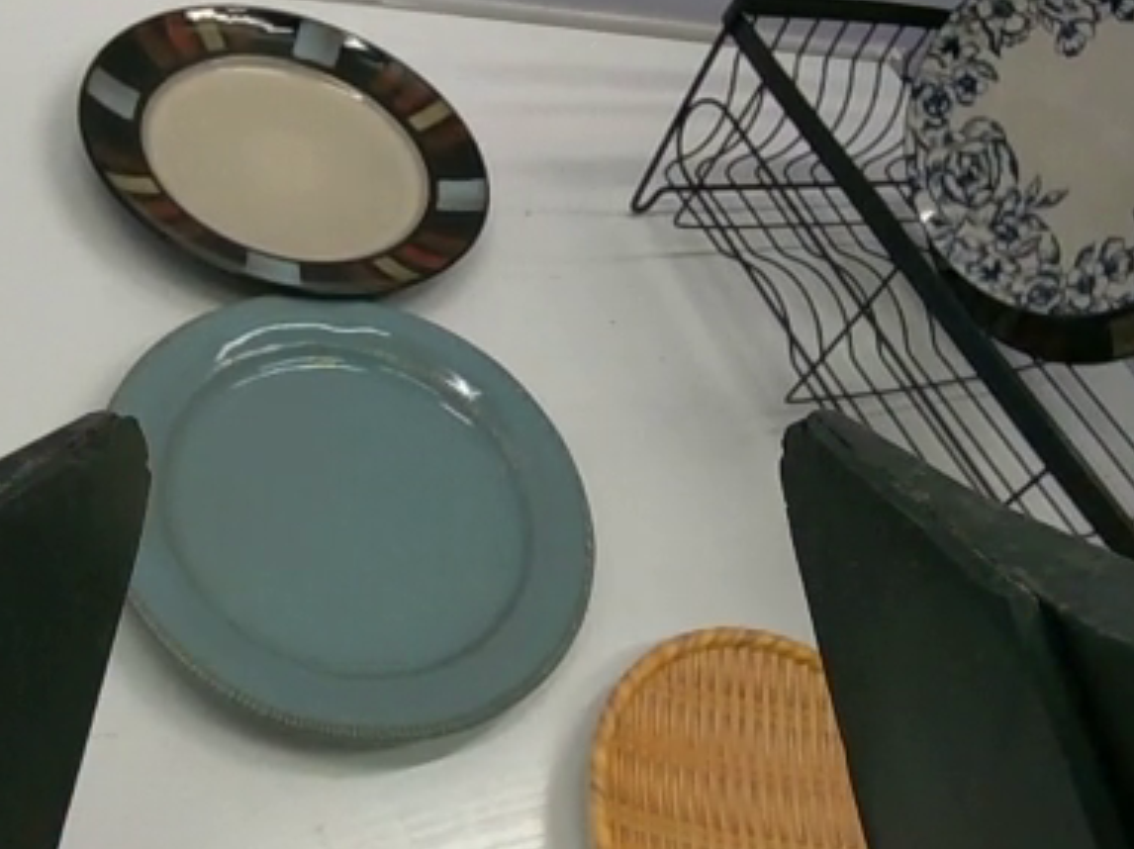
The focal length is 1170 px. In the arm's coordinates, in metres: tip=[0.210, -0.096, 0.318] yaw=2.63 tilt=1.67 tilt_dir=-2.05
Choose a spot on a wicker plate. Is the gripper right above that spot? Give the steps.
Wicker plate: pixel (722, 817)
Where the gripper would land: below the picture
Error right in the picture ≈ 0.216 m
Error up in the picture ≈ 0.090 m
Picture right, in the arm's axes = (cos(yaw), sin(yaw)) = (cos(2.63), sin(2.63)) = (-0.872, 0.490)
Picture up, in the arm's axes = (-sin(yaw), cos(yaw)) = (-0.490, -0.872)
Move = error right × picture right + error up × picture up = 0.216 × (-0.872, 0.490) + 0.090 × (-0.490, -0.872) = (-0.232, 0.027) m
New position = tip + move = (0.210, -0.096) + (-0.232, 0.027) = (-0.022, -0.069) m
Length of the move = √((-0.232)² + 0.027²) = 0.234 m
Lined up (within 0.02 m)? 0.234 ≥ 0.02, so no
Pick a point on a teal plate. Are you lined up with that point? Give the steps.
Teal plate: pixel (366, 550)
Where the gripper would land: below the picture
Error right in the picture ≈ 0.059 m
Error up in the picture ≈ 0.181 m
Picture right, in the arm's axes = (cos(yaw), sin(yaw)) = (cos(2.63), sin(2.63)) = (-0.872, 0.490)
Picture up, in the arm's axes = (-sin(yaw), cos(yaw)) = (-0.490, -0.872)
Move = error right × picture right + error up × picture up = 0.059 × (-0.872, 0.490) + 0.181 × (-0.490, -0.872) = (-0.140, -0.129) m
New position = tip + move = (0.210, -0.096) + (-0.140, -0.129) = (0.070, -0.225) m
Length of the move = √((-0.140)² + (-0.129)²) = 0.190 m
Lined up (within 0.02 m)? 0.190 ≥ 0.02, so no
